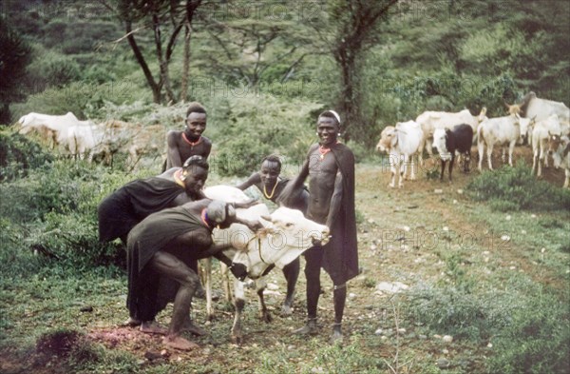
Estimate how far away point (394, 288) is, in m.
7.586
